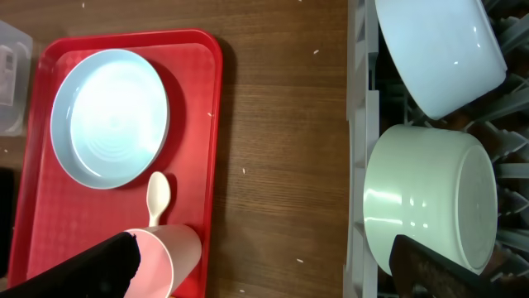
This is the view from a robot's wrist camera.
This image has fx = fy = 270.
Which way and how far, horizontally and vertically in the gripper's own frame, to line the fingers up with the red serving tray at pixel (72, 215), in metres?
Left 0.267 m, down 0.169 m.
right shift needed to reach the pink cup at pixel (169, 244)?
Nope.
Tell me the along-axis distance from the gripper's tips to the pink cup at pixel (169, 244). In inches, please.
4.7 in.
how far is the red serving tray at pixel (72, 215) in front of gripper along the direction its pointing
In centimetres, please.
22.6 cm.
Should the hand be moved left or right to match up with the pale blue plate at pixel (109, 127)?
Left.
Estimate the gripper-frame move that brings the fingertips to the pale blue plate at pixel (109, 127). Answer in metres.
Left 0.212 m, down 0.055 m, forward 0.273 m.
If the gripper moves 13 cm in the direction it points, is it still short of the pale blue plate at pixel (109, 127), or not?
Yep.
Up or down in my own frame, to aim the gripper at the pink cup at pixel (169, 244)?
Down.
